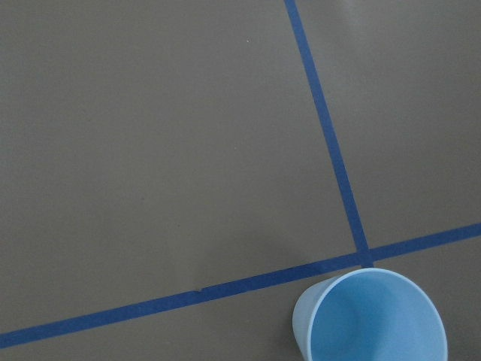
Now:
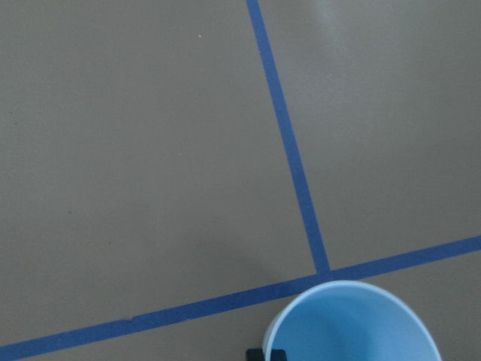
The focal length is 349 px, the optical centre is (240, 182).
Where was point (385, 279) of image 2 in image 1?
[415, 257]
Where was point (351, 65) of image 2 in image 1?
[383, 68]
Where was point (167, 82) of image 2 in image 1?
[220, 83]
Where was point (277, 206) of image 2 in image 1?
[321, 193]
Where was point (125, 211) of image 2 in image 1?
[190, 198]
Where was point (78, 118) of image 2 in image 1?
[144, 116]
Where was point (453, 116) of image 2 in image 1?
[473, 114]
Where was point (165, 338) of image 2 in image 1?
[230, 306]
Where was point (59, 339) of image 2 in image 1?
[140, 307]
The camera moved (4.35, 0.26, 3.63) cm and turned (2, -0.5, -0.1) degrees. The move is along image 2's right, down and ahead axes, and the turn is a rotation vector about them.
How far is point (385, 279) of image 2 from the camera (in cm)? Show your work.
Match in image 1: (415, 257)
Lens distortion: small
With the camera's turn undone = (415, 257) rotated by (-2, 0.5, 0.1) degrees = (420, 271)
Shift in x = 420 - 385 = 35 px
Pixels from centre = 420 - 240 = 180 px
Depth = (focal length * move right - pixels from centre * move ahead) / shift = (349 * 4.35 - 180 * 3.63) / 35 = (1518.15 - 653.4) / 35 = 864.75 / 35 = 24.7 cm
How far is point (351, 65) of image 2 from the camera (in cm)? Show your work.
Match in image 1: (383, 68)
Lens distortion: small
With the camera's turn undone = (383, 68) rotated by (-2, 0.5, 0.1) degrees = (385, 81)
Shift in x = 385 - 351 = 34 px
Pixels from centre = 385 - 240 = 145 px
Depth = (focal length * move right - pixels from centre * move ahead) / shift = (349 * 4.35 - 145 * 3.63) / 34 = (1518.15 - 526.35) / 34 = 991.8 / 34 = 29.2 cm
